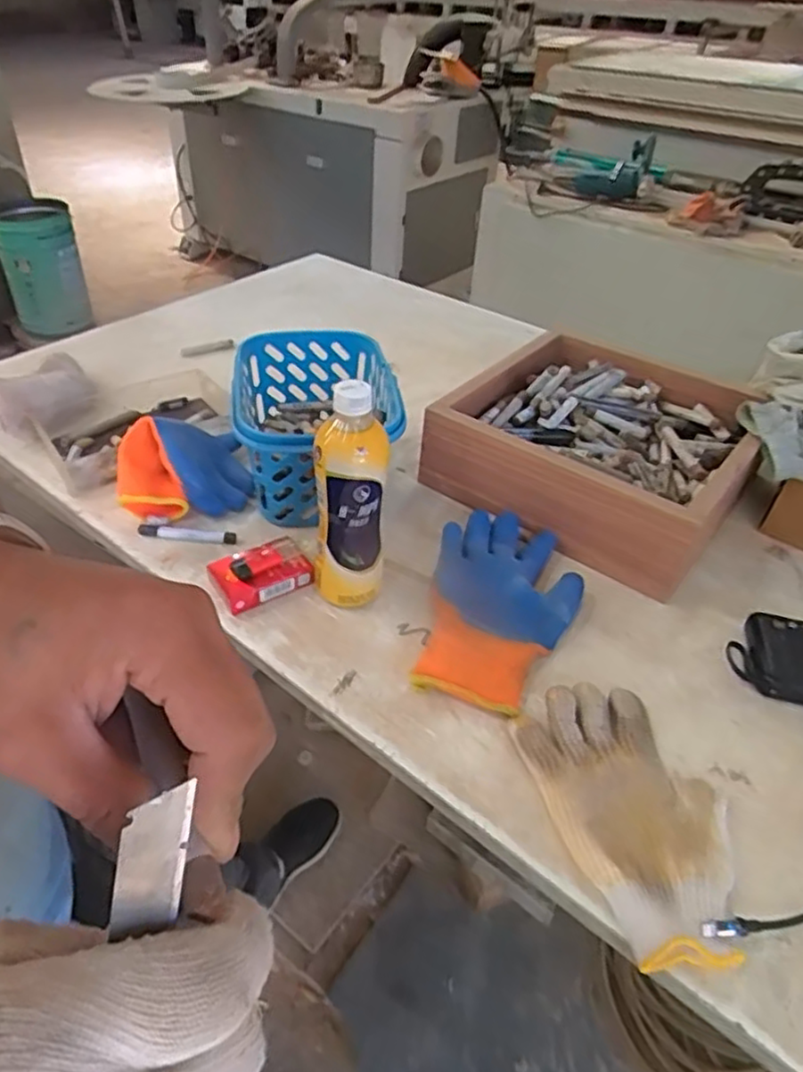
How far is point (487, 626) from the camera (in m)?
0.620
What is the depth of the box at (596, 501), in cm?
77.9
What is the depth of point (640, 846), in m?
0.478
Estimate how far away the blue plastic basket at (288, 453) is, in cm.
75.9
